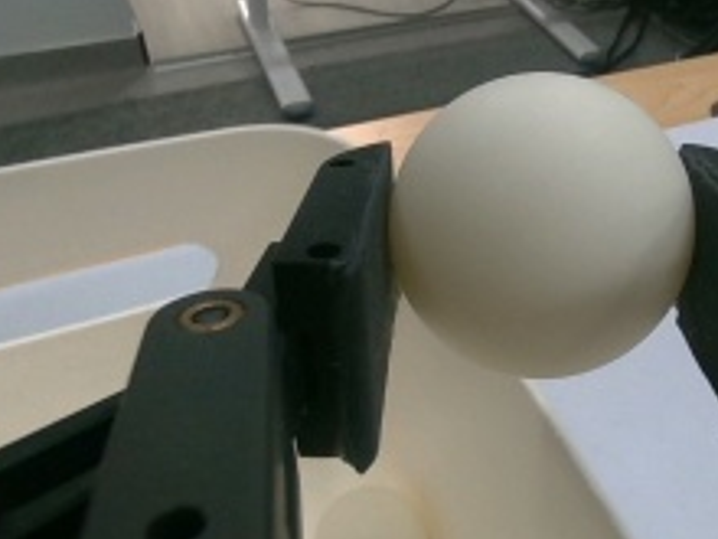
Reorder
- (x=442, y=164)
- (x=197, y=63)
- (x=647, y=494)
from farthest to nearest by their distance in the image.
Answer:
1. (x=197, y=63)
2. (x=647, y=494)
3. (x=442, y=164)

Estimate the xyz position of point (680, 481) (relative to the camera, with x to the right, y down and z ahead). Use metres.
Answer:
(0.137, 0.091, 0.285)

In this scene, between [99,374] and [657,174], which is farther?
[99,374]

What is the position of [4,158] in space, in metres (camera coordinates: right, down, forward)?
(-0.700, -0.225, 1.577)

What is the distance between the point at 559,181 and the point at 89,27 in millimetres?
1828

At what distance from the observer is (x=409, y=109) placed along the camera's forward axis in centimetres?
169.8

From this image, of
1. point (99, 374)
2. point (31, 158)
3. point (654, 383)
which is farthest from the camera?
point (31, 158)

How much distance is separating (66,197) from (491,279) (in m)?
0.154

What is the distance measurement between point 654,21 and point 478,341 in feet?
7.311

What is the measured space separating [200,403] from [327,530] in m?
0.219

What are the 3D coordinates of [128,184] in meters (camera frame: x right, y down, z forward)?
(-0.064, -0.024, 0.217)

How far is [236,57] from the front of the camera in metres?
1.858

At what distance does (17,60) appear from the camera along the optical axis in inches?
67.64

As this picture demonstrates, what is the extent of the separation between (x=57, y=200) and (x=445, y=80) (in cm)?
168.0

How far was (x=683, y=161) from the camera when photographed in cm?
10.3

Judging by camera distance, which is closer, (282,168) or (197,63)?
(282,168)

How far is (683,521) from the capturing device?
272mm

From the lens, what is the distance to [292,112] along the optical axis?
1640mm

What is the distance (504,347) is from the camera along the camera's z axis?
0.326 feet

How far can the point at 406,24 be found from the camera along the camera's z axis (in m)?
1.993

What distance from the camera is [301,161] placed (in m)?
0.222

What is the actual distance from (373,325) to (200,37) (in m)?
1.972

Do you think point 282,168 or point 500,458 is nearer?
point 500,458
